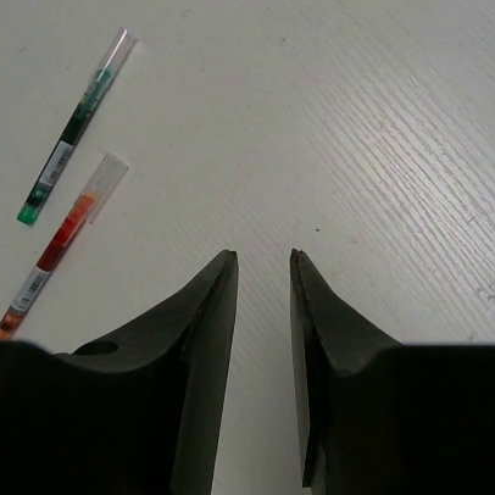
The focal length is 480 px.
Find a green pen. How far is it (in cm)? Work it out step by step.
Position in the image: (103, 79)
Endpoints: (22, 222), (129, 32)
Size in the image = sqrt((129 - 22)^2 + (222 - 32)^2) = 218 px
Physical size: about 14.3 cm
Distance from the camera = focal length * physical size / size in the image = 480 * 14.3 / 218 = 31.5 cm
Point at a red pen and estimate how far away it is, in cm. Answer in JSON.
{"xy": [110, 171], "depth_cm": 30.1}
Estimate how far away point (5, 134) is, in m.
0.326
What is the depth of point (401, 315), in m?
0.252
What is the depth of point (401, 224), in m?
0.259
